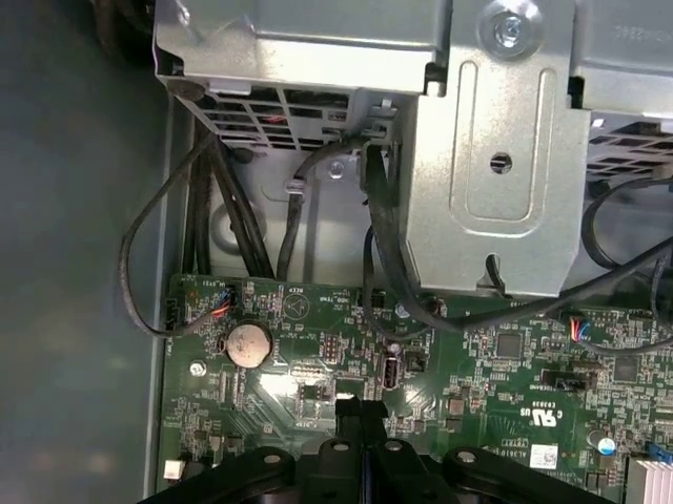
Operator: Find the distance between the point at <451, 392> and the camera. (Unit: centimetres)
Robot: 20.1
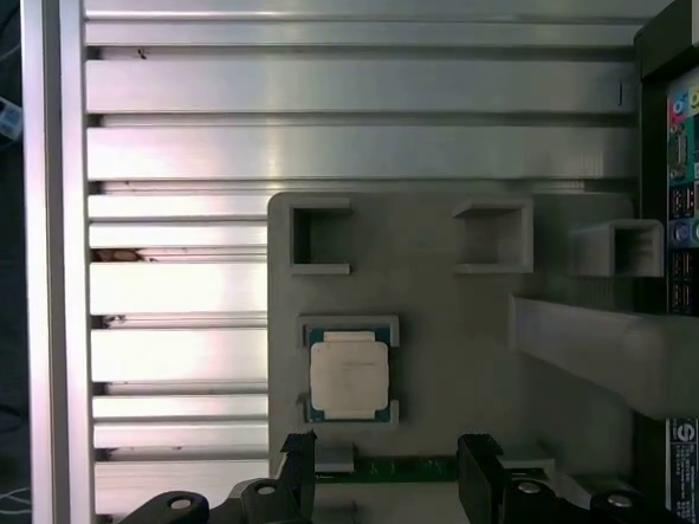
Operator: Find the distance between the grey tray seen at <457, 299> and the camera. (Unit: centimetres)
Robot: 27.2
